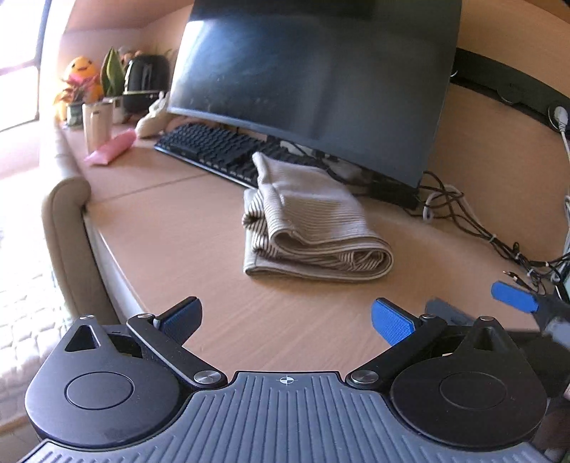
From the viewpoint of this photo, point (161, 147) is 61.0 cm away.
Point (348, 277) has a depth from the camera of 29.9 cm.
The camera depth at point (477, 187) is 44.4 cm.
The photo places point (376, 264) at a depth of 30.3 cm.
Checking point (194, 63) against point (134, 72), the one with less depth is point (194, 63).
